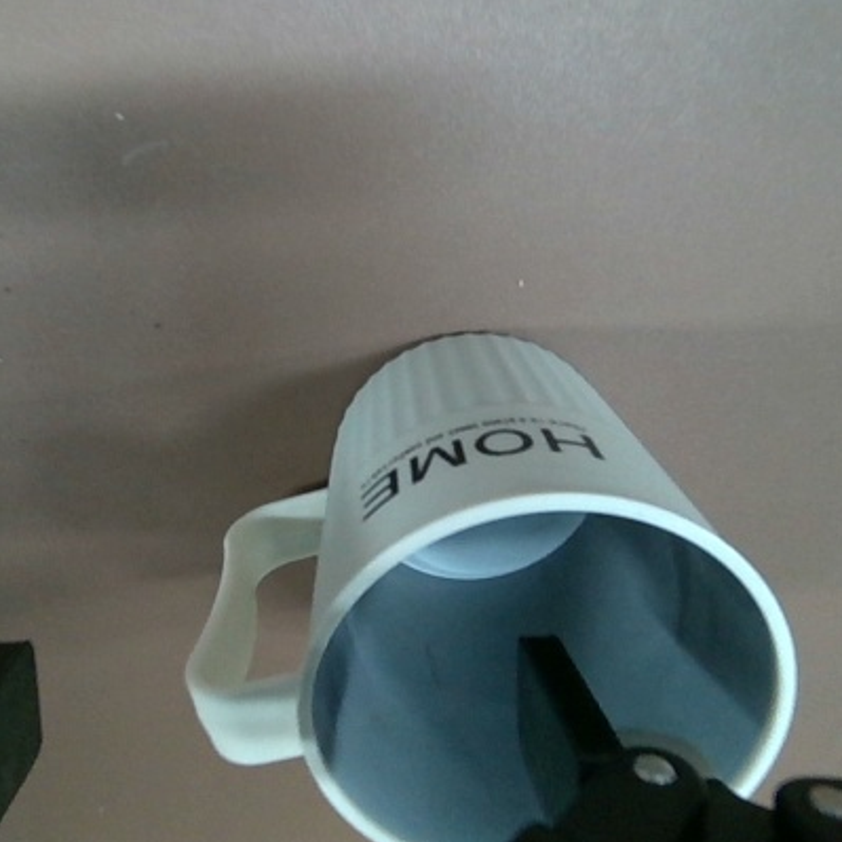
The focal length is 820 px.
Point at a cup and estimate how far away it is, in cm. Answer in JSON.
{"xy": [494, 509], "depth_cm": 13.1}
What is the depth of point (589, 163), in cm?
19.9
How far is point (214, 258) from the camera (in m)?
0.210
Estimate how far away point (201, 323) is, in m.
0.215
